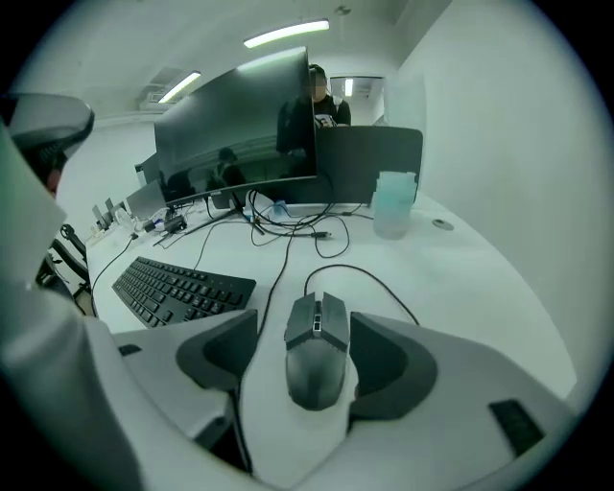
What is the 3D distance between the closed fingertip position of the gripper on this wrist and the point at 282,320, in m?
0.08

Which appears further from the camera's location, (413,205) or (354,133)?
(413,205)

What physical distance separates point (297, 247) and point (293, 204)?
0.853 ft

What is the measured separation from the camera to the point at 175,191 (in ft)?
1.32

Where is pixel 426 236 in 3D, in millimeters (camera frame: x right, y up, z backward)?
(285, 15, -288)

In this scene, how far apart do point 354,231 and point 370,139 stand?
272 millimetres

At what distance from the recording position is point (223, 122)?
28.6 centimetres

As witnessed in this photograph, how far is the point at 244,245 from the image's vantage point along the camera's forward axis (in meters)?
0.32

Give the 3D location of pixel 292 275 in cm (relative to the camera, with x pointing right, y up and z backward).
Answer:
(-2.4, -5.4, -23.2)

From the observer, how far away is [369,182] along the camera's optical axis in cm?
40.7

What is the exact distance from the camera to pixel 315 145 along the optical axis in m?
0.29

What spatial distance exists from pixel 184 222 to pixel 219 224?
196 mm

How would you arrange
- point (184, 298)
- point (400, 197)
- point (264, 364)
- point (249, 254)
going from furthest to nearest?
point (249, 254) → point (400, 197) → point (184, 298) → point (264, 364)

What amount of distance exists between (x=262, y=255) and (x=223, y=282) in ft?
0.35

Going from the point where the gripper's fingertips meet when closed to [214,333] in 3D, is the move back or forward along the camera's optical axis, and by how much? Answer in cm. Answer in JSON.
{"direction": "back", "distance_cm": 4.9}

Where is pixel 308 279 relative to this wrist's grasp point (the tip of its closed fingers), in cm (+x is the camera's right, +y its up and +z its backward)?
(1.0, -0.3, -11.1)

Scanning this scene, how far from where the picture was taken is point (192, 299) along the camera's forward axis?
166 millimetres

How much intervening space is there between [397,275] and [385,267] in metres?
0.03

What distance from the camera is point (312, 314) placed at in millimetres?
139

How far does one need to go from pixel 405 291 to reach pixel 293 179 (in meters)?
0.32

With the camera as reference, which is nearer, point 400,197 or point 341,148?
point 400,197

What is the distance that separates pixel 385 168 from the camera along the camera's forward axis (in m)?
0.37

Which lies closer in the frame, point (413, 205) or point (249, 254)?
point (249, 254)

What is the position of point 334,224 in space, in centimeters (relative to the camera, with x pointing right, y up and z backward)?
(7.1, 4.6, -36.9)

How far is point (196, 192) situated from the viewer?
39.2cm

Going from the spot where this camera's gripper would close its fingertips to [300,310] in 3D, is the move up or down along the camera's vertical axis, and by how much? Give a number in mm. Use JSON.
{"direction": "down", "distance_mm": 20}

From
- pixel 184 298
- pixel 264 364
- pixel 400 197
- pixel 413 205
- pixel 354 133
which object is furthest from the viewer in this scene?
pixel 413 205
